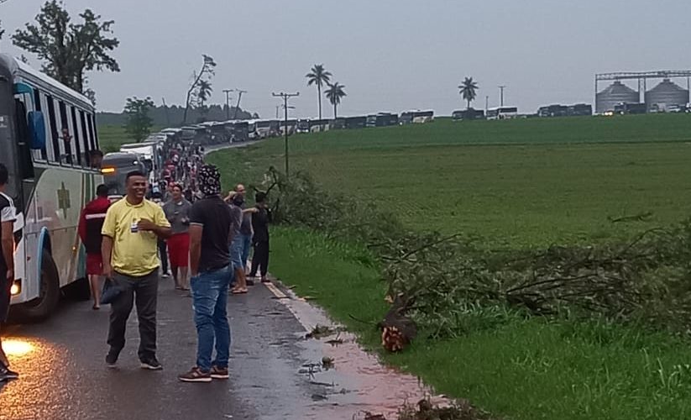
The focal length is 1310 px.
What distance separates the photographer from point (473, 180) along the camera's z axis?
58285 millimetres

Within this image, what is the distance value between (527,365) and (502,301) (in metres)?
3.67

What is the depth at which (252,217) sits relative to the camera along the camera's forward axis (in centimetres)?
2134

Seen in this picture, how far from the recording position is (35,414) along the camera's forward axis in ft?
31.6

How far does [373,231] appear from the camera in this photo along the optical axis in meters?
29.6

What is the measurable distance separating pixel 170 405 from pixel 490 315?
14.7 feet

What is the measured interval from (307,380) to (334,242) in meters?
17.7

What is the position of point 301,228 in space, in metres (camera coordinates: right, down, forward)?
(-1.13, 0.48, 33.32)

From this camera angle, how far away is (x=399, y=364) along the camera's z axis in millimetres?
12282

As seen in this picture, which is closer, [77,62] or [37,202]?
[37,202]

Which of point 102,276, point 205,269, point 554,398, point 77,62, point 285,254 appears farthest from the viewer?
point 77,62

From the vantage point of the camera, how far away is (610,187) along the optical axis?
49.8 meters

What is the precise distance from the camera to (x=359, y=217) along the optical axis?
32.0 metres

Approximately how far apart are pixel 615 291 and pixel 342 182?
135 feet

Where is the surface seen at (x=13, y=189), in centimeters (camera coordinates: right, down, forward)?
(-367, -23, 1433)

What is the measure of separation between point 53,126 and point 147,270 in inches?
261

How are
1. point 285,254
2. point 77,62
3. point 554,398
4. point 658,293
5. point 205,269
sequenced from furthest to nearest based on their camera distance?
point 77,62 → point 285,254 → point 658,293 → point 205,269 → point 554,398

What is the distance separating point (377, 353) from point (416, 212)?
27.9m

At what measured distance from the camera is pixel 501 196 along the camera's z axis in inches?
1877

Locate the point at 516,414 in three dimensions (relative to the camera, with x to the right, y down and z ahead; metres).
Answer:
(1.19, 1.42, 9.19)

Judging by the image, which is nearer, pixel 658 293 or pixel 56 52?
pixel 658 293

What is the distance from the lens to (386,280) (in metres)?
18.1

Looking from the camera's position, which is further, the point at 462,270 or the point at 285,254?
the point at 285,254
